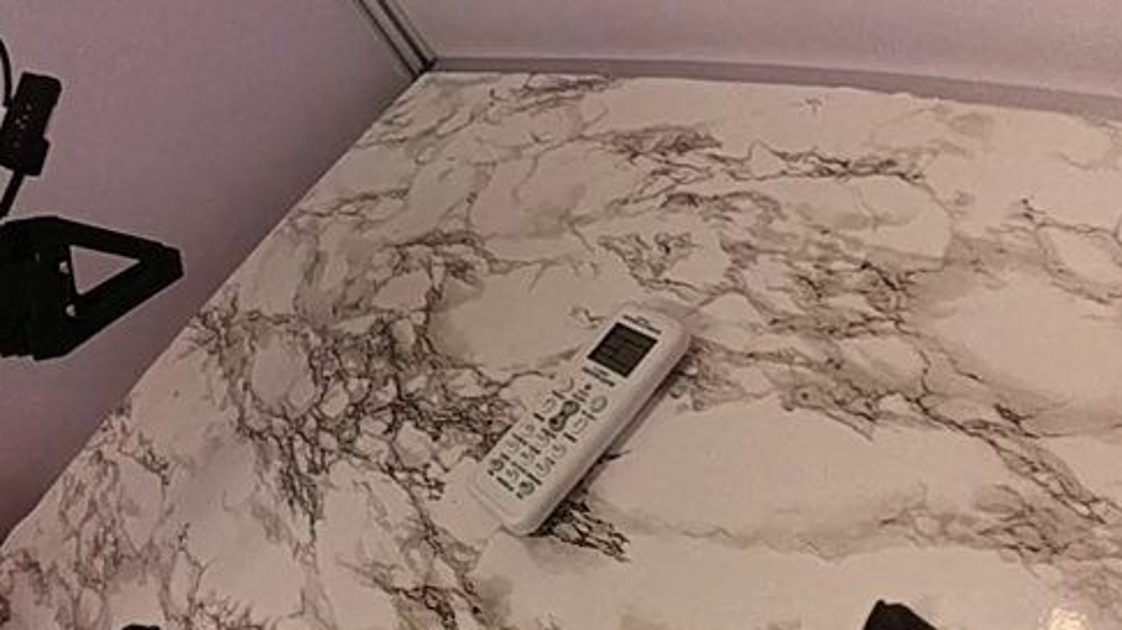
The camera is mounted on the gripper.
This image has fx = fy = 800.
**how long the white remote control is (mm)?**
About 128 millimetres.

